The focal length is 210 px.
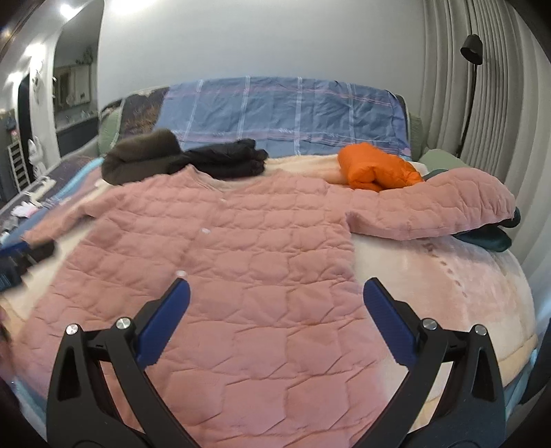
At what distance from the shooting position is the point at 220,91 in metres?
1.068

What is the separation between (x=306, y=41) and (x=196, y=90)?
30.33 inches

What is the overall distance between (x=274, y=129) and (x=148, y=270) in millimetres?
995

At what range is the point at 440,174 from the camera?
1.065 feet

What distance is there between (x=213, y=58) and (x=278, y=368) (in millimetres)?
1546

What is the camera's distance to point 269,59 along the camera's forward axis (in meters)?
1.064

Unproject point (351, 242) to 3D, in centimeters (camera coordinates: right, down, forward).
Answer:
(10.8, 3.7, 29.0)

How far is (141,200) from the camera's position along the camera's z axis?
1.198 ft

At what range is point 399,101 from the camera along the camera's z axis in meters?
1.016

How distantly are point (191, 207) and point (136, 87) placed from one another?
5.041 ft

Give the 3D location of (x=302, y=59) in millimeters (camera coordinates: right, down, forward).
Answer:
(165, -998, 1060)

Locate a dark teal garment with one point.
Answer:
(489, 237)

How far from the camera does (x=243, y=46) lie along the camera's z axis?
102.5 centimetres

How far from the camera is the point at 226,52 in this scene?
1.040m

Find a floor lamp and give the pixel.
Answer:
(470,52)

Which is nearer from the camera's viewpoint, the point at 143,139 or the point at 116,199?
the point at 116,199

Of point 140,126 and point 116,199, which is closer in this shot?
point 116,199

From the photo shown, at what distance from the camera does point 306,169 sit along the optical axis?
0.708 metres
